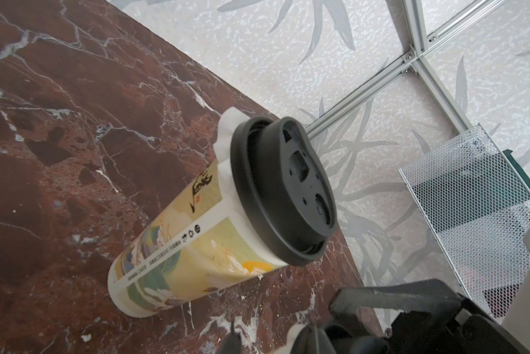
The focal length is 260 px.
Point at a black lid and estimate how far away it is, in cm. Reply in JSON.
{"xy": [284, 188], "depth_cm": 12.8}
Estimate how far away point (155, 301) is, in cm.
19.8
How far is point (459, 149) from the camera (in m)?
0.576
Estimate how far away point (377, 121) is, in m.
0.790
